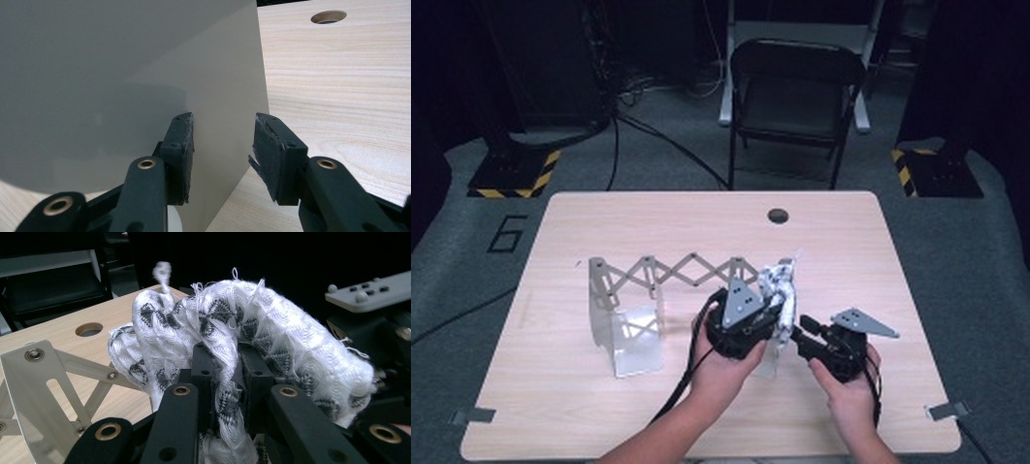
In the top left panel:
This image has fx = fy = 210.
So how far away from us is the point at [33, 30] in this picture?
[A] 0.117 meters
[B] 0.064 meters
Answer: [B]
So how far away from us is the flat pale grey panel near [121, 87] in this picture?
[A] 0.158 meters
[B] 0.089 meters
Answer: [B]
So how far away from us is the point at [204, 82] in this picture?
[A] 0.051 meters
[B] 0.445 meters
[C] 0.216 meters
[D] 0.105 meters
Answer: [D]
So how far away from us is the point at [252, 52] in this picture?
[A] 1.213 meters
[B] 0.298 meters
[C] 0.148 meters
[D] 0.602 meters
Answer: [C]
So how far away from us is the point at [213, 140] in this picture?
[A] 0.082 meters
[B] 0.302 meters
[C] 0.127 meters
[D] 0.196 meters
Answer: [C]
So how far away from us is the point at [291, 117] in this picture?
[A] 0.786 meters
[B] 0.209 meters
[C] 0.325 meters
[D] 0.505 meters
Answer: [B]
